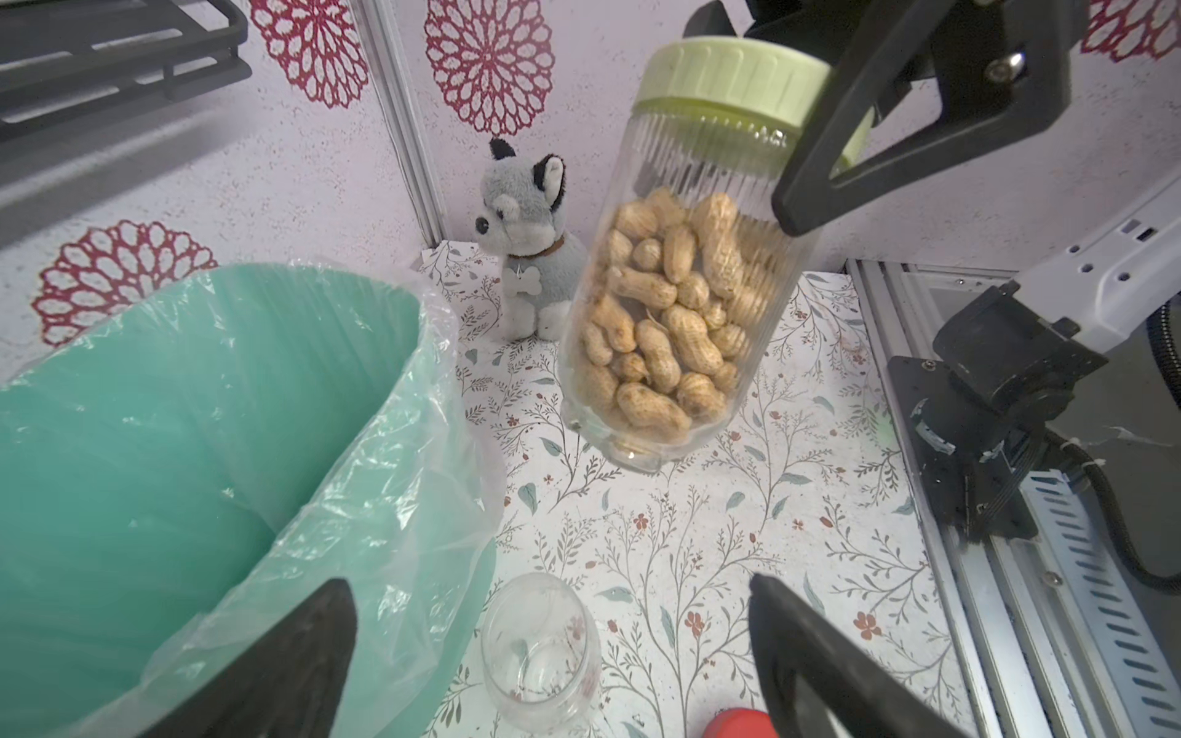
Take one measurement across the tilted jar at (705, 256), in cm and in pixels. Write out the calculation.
Real span ≈ 7.4 cm
Opposite edges: (600, 224), (796, 284)
Apparent span = sqrt((796 - 600)^2 + (284 - 224)^2) = 205 px
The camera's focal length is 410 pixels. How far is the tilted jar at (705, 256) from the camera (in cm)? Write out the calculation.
Depth = focal length * real span / apparent span = 410 * 7.4 / 205 = 14.8 cm
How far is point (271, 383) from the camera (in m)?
0.302
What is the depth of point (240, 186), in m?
0.505
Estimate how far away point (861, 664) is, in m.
0.066
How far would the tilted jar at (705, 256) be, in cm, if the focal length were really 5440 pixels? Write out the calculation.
Depth = focal length * real span / apparent span = 5440 * 7.4 / 205 = 196.4 cm
